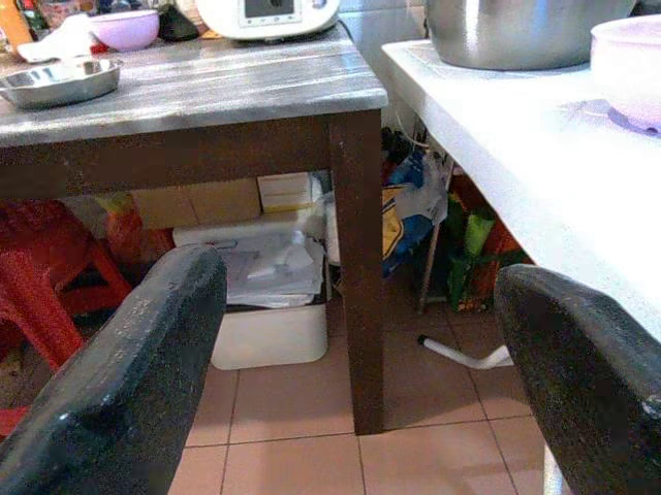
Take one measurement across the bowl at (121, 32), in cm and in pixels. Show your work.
True size ≈ 12.6 cm
Edge pixels: (95, 35), (158, 28)
Size in the image = √((158 − 95)² + (35 − 28)²) = 63 px
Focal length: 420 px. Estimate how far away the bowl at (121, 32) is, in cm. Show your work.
Depth = focal length × true size ÷ size in the image = 420 × 12.6 ÷ 63 = 84.0 cm
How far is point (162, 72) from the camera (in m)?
0.633
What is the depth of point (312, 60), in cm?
61.7
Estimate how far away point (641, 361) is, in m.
0.061
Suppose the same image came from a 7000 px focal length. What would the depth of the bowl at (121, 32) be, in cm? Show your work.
Depth = focal length × true size ÷ size in the image = 7000 × 12.6 ÷ 63 = 1400.0 cm
